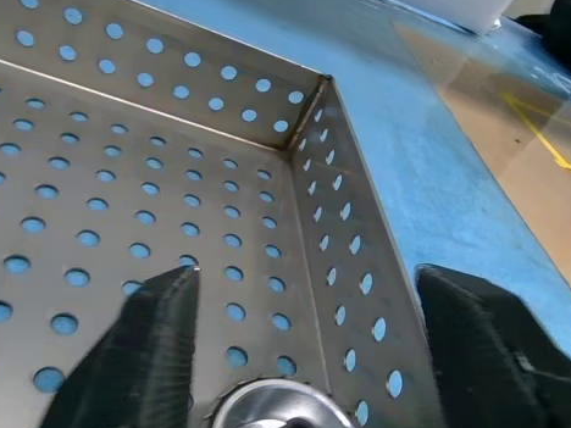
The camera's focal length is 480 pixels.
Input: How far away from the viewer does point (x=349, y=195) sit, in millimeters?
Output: 170 mm
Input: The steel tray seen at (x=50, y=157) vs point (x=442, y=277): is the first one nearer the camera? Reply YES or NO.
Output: NO
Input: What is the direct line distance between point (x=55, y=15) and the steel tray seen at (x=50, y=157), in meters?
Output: 0.060 m
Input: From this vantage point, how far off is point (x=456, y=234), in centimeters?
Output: 24.8 cm
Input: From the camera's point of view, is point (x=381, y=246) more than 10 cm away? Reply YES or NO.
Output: YES
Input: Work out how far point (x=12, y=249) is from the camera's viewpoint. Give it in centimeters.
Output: 13.2 cm
